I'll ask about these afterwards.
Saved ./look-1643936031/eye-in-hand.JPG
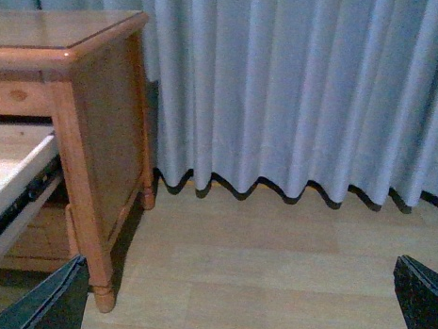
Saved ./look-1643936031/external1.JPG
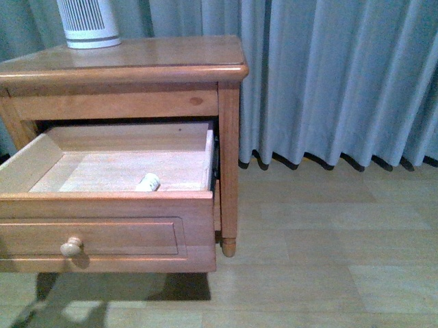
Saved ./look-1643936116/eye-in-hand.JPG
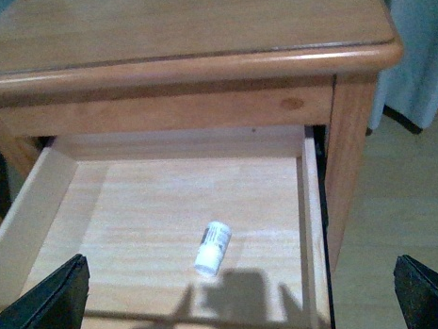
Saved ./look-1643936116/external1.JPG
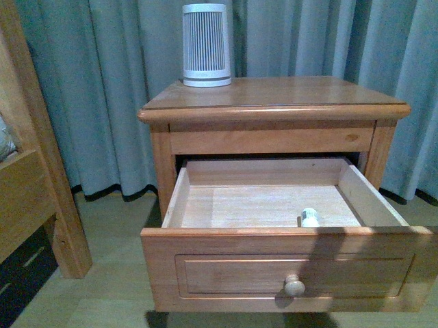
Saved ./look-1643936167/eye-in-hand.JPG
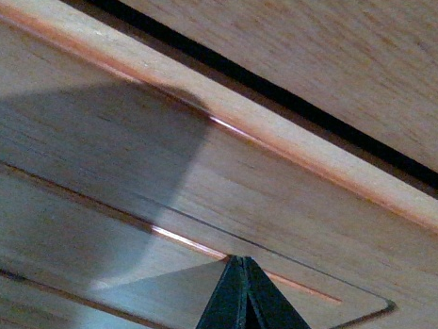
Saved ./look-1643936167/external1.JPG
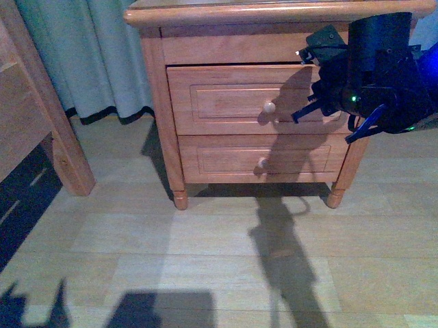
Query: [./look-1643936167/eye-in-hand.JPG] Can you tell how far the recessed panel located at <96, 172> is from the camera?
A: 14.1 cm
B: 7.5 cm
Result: B
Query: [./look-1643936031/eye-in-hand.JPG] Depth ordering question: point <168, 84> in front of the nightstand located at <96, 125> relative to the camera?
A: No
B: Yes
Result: A
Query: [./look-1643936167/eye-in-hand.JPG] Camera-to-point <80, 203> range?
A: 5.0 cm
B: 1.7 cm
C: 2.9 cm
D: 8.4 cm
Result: D
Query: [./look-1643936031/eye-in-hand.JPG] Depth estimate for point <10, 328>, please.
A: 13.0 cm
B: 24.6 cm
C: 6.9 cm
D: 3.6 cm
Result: C
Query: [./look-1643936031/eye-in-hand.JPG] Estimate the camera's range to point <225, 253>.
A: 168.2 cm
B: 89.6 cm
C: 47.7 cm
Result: B
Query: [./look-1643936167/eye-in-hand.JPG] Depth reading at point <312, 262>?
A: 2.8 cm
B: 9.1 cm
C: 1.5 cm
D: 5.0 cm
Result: B
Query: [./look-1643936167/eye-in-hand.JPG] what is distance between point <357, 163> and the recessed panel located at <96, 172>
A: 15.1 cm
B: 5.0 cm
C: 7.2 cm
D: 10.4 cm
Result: B
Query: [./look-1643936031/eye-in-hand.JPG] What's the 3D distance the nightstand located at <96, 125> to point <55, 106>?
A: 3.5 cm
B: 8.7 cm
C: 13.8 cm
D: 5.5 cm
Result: B
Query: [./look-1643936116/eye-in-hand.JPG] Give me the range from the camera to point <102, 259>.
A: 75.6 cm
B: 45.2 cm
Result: B
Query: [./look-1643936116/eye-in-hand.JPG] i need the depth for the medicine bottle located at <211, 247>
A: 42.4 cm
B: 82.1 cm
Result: A
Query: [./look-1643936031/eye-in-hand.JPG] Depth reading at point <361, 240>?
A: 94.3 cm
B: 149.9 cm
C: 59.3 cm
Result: A
